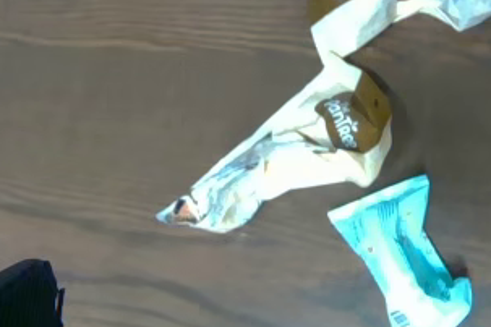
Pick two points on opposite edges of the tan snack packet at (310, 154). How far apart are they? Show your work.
Actual size ≈ 17.5 cm
Endpoints: (229, 230), (380, 90)
Size in pixels = √((380 - 229)² + (230 - 90)²) = 206 px
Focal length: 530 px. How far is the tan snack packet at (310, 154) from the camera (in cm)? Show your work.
Distance = focal length · actual size / size in pixels = 530 · 17.5 / 206 = 45.0 cm
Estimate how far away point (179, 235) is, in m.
0.48
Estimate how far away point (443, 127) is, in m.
0.46
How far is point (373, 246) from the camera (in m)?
0.39
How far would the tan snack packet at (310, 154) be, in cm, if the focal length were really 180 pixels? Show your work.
Distance = focal length · actual size / size in pixels = 180 · 17.5 / 206 = 15.3 cm
